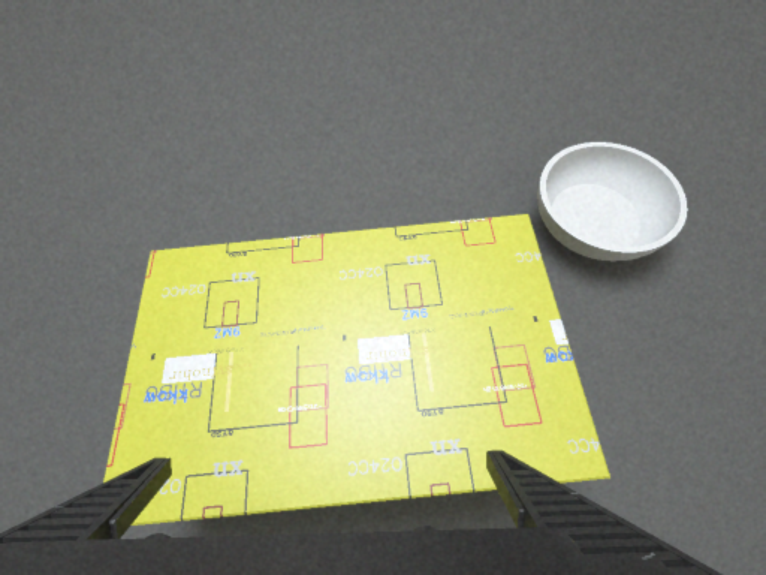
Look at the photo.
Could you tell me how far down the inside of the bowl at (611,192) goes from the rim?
0.027 m
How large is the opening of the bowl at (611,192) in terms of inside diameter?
0.088 m
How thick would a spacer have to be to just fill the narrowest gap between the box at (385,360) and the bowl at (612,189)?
0.048 m
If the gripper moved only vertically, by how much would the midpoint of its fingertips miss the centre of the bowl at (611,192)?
0.243 m
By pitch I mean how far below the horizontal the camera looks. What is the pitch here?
63°
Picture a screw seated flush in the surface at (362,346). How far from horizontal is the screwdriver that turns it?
90°
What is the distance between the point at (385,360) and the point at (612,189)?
0.247 m
